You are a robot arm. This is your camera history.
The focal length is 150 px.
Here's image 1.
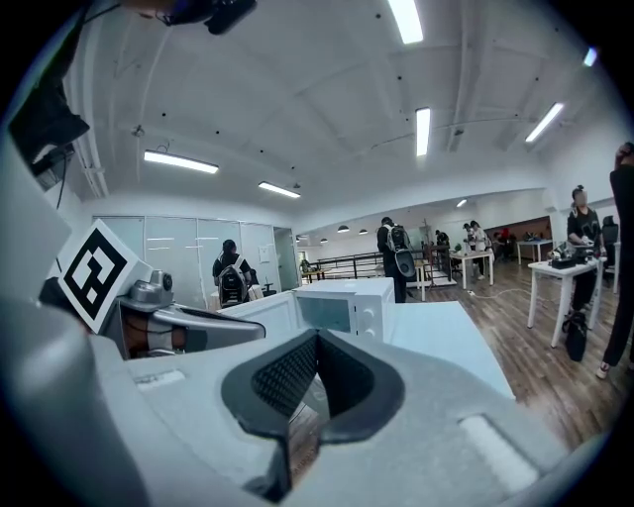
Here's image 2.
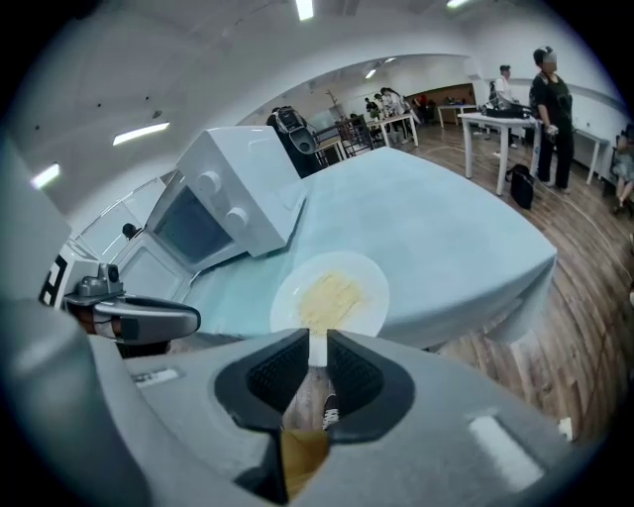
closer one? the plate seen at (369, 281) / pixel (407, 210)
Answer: the plate seen at (369, 281)
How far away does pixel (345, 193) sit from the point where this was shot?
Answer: 0.39 m
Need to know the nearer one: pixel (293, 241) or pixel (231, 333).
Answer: pixel (231, 333)
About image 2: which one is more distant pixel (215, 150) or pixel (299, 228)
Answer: pixel (299, 228)
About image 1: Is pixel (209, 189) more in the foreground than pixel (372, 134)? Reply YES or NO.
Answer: NO
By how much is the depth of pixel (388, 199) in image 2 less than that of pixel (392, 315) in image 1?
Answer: 0.32 m
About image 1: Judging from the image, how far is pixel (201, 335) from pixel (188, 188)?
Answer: 4.14 m
